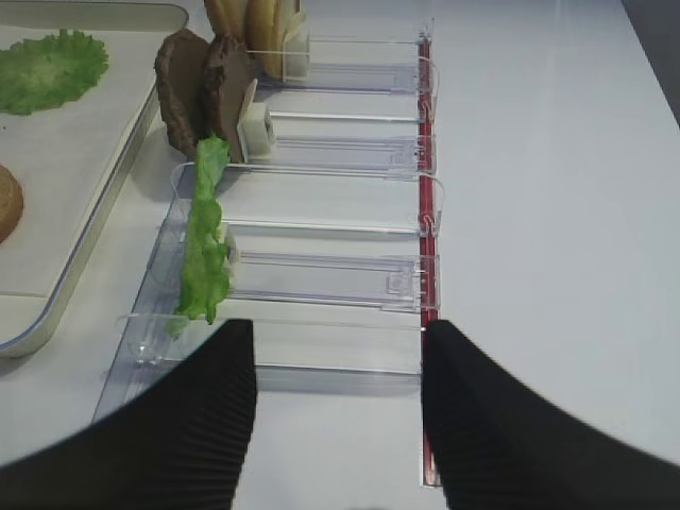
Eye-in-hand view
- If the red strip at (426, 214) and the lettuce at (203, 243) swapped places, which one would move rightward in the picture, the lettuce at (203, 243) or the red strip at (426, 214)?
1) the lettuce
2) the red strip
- 1
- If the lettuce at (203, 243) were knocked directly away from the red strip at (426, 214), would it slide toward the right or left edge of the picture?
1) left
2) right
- 1
